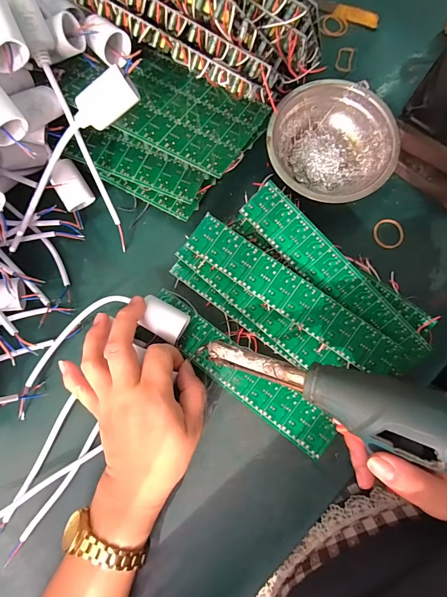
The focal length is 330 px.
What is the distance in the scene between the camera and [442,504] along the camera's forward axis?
0.215 m

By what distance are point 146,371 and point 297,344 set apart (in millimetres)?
133

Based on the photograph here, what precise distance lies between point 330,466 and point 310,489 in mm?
27

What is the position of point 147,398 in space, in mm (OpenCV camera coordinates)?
(-57, 75, 245)

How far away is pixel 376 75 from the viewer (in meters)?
0.388

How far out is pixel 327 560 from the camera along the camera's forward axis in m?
0.296

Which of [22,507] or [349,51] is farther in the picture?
[349,51]

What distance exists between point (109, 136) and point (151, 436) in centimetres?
28.4

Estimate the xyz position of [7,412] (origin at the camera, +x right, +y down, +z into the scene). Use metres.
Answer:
(-0.198, 0.104, 0.300)

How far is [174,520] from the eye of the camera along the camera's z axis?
28.5 centimetres

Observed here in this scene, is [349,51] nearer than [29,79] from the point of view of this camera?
No

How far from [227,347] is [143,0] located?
1.007 ft

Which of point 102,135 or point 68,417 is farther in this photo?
point 102,135

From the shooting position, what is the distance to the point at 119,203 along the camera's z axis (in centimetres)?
35.1

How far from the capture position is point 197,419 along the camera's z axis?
0.869ft

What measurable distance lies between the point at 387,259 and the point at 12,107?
35.9cm

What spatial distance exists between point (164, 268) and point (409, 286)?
253 mm

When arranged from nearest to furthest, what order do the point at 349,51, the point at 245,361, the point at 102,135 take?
1. the point at 245,361
2. the point at 102,135
3. the point at 349,51

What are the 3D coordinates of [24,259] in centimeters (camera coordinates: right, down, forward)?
(-19.6, -3.8, 32.1)

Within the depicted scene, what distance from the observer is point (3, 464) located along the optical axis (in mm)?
294

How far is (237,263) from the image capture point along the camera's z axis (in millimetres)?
288

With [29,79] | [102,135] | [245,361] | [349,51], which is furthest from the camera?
[349,51]

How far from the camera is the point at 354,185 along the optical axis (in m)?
0.350
